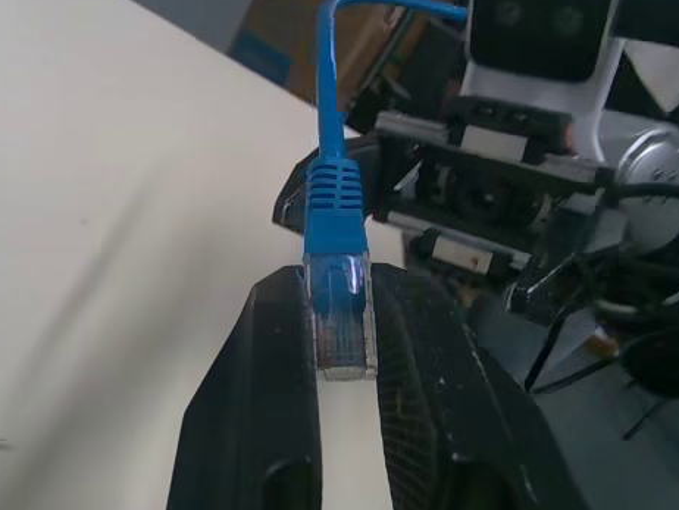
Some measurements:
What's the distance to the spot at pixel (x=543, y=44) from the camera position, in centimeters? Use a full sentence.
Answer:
In this image, the depth of the spot at pixel (x=543, y=44) is roughly 17.8 centimeters.
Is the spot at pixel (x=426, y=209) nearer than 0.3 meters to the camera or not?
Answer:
Yep.
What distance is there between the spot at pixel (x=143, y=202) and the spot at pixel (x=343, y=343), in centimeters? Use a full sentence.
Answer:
Measured point to point, the spot at pixel (x=143, y=202) and the spot at pixel (x=343, y=343) are 25.3 centimeters apart.
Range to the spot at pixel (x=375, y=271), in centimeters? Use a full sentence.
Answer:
The spot at pixel (x=375, y=271) sits 9.8 centimeters from the camera.
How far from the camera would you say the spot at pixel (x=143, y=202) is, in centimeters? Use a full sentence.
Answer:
The spot at pixel (x=143, y=202) has a depth from the camera of 31.5 centimeters.
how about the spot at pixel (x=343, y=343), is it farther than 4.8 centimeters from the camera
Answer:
Yep.
